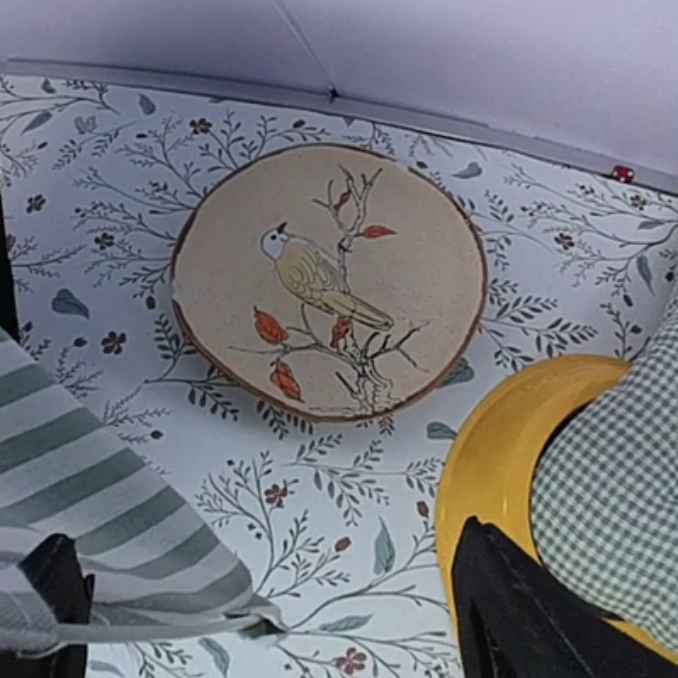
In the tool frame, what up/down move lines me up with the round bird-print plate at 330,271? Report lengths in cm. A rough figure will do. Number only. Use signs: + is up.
-7
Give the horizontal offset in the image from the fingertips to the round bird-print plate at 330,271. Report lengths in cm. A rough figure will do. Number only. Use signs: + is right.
4
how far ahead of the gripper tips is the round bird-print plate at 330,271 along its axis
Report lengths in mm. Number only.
276
